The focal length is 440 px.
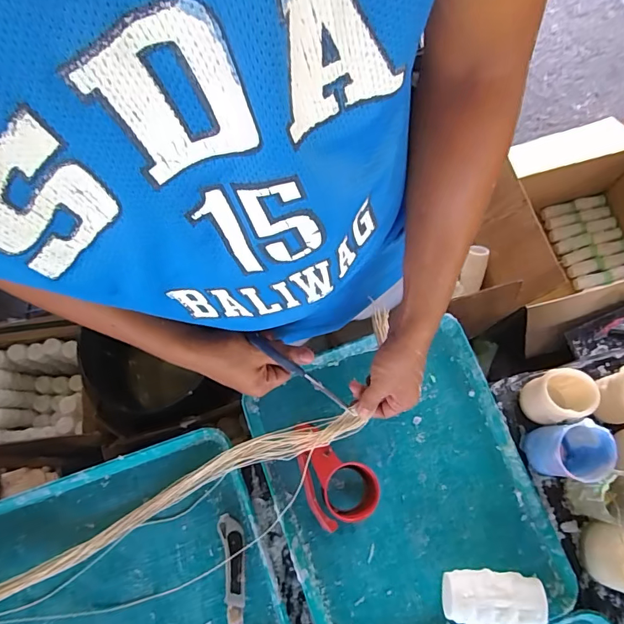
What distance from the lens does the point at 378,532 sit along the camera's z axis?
1.878 ft

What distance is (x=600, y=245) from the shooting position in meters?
1.359

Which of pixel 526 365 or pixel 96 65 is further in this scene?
pixel 526 365

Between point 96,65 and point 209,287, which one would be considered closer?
point 96,65

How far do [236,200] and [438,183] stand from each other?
0.675 ft

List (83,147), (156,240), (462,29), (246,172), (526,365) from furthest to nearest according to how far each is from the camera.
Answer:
(526,365) → (462,29) → (156,240) → (246,172) → (83,147)

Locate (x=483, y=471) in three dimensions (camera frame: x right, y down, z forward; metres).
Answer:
(0.246, 0.230, 0.591)

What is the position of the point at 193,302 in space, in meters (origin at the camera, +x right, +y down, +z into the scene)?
(-0.100, -0.005, 0.381)

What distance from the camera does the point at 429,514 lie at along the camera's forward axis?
0.577 meters

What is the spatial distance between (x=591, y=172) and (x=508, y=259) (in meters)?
0.560

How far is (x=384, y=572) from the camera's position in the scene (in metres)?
0.555

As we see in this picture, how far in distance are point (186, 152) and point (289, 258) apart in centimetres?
10.4

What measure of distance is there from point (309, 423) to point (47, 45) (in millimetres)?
460

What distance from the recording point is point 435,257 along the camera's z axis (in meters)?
0.433

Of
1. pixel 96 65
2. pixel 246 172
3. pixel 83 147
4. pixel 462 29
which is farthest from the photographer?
pixel 462 29

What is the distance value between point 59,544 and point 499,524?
0.614m

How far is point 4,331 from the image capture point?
118.4 cm

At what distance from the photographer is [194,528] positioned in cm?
58.1

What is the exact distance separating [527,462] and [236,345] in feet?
1.430

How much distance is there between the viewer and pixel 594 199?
1387 millimetres

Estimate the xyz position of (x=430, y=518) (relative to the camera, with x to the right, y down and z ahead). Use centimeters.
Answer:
(16.7, 29.2, 57.5)

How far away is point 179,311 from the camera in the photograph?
387mm
